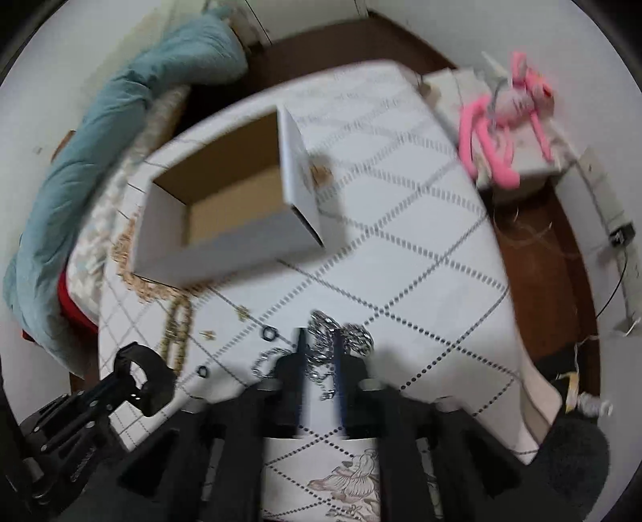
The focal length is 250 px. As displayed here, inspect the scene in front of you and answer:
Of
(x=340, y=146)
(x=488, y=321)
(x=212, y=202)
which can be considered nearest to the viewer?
(x=488, y=321)

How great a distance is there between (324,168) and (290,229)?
10.1 centimetres

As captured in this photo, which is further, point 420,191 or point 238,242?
point 420,191

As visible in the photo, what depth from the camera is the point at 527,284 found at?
49.8 centimetres

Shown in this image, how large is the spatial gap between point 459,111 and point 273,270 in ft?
2.161

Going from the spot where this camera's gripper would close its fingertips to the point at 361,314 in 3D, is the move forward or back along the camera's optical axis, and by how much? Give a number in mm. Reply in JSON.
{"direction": "forward", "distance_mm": 59}

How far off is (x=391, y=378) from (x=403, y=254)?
0.097m

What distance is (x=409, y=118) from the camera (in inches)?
8.86

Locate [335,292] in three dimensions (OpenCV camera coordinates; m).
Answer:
(0.013, 0.015, 0.199)

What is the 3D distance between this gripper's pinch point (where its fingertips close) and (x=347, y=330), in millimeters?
63

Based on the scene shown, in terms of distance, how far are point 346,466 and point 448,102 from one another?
2.612 ft

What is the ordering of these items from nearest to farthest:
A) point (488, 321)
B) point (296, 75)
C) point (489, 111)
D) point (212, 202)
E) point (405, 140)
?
point (488, 321) → point (405, 140) → point (212, 202) → point (489, 111) → point (296, 75)

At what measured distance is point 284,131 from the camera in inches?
6.75

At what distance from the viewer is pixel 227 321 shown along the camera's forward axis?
223mm

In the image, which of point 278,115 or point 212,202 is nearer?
point 278,115

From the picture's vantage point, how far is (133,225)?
1.092 ft

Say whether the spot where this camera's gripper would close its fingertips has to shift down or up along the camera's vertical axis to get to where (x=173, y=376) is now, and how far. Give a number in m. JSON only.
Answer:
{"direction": "down", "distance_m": 0.032}

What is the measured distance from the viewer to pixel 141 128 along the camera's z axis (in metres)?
0.473

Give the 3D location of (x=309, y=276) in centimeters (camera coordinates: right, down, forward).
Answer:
(-0.8, 0.3, 21.0)

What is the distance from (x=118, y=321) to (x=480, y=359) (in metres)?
0.452

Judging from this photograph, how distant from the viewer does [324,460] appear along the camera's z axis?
0.530 feet

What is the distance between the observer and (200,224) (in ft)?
0.878

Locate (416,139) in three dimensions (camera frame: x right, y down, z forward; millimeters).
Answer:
(100, -138, 215)

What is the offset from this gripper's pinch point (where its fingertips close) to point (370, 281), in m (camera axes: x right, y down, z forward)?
(0.040, -0.030, 0.064)

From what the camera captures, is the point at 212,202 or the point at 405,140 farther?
the point at 212,202

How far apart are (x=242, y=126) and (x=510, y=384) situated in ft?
1.060

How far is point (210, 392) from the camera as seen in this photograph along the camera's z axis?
0.208 meters
